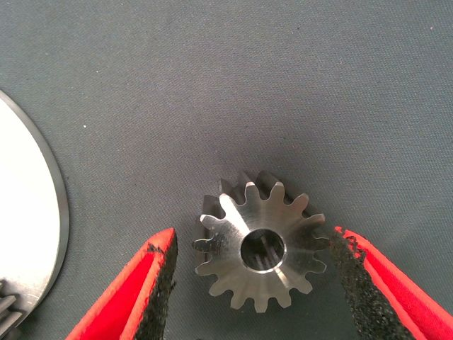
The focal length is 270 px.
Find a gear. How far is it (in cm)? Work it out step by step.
Location: (263, 267)
Endpoints: (252, 298), (271, 175)
Size in the image = sqrt((271 - 252)^2 + (298 - 175)^2) = 124 px
Real size ≈ 4.3 cm
Distance from the camera = focal length * real size / size in the image = 270 * 4.3 / 124 = 9.4 cm
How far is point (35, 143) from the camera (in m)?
0.111
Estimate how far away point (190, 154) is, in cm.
11.9
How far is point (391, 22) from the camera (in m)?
0.118
